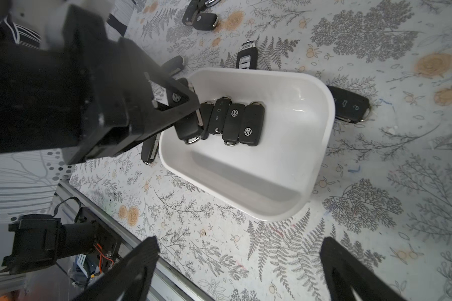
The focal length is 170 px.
hand lateral shift for the black car key at (x=253, y=116) (inches; positive means left):
-0.9
the black car key at (x=253, y=116) offset from the jaw tips along pointing direction (inches):
7.9
the grey fern-printed table cover at (x=396, y=201) horizontal offset from tool tip (inches; positive means left):
-6.7
end effector approach distance the grey fern-printed table cover at (x=396, y=201) (inches):
3.2
wrist-cam vertical offset from the gripper axis to the black car key at (x=253, y=116) (inches; positive means down):
-0.5
